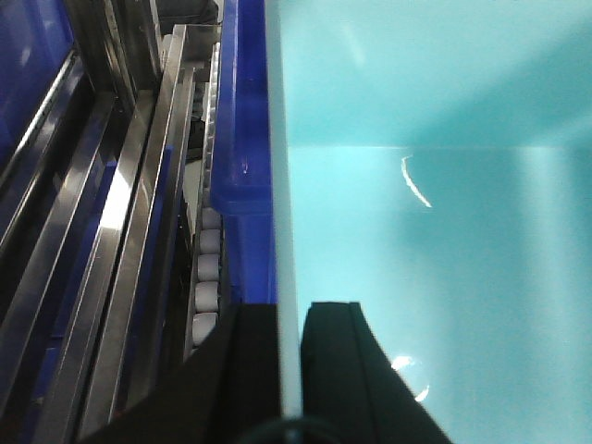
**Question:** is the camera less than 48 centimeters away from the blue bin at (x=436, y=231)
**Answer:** Yes.

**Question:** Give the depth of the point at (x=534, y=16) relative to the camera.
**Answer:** 21.4 centimeters.

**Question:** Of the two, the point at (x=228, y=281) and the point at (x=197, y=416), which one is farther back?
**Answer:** The point at (x=228, y=281).

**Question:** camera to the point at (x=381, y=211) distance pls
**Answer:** 23.0 centimeters.

